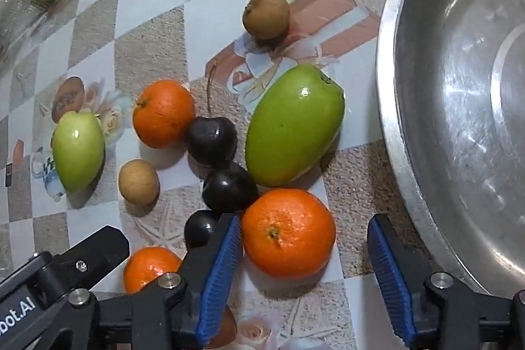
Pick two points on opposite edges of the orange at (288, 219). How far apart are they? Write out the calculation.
Real size ~ 3.7 cm
Edges: (288, 188), (288, 277)
Apparent size = 277 - 188 = 89 px
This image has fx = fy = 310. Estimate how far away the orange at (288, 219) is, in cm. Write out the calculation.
Distance = focal length * real size / apparent size = 310 * 3.7 / 89 = 12.9 cm
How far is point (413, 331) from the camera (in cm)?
5.9
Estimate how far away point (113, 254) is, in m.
0.121
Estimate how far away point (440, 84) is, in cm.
14.1
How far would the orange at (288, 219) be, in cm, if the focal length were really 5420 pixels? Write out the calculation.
Distance = focal length * real size / apparent size = 5420 * 3.7 / 89 = 225.3 cm
